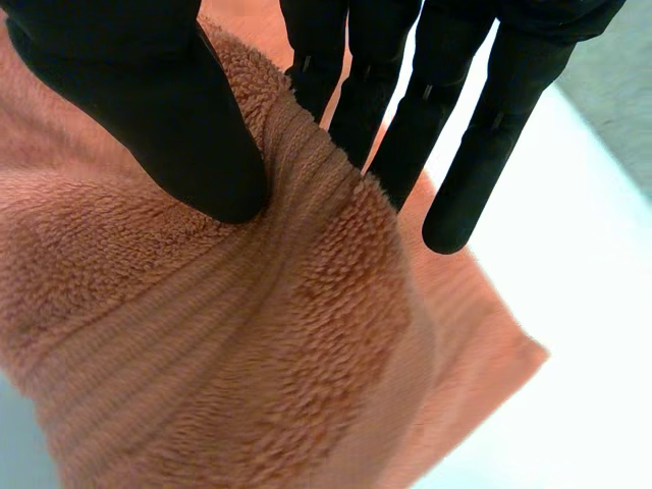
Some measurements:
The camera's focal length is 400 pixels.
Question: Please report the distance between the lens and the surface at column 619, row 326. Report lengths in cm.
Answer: 32.1cm

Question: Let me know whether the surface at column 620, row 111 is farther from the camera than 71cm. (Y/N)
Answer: N

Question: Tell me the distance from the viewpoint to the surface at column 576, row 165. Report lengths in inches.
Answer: 17.2in

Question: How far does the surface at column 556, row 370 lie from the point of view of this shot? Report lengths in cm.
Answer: 25.5cm

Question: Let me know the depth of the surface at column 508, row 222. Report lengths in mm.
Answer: 302mm

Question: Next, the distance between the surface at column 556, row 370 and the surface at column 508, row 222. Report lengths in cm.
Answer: 10.8cm

